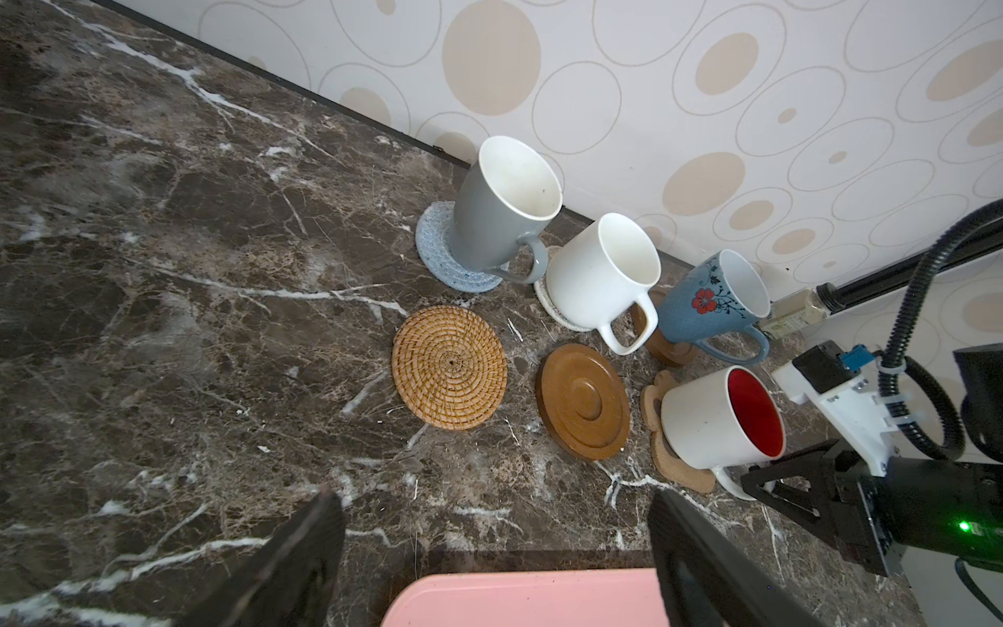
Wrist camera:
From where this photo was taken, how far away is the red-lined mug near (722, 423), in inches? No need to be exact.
13 inches
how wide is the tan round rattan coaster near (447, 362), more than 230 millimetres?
Nope
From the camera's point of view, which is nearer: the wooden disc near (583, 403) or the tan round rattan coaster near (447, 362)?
The tan round rattan coaster
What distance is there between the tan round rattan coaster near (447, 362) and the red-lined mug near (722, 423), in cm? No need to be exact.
26 centimetres
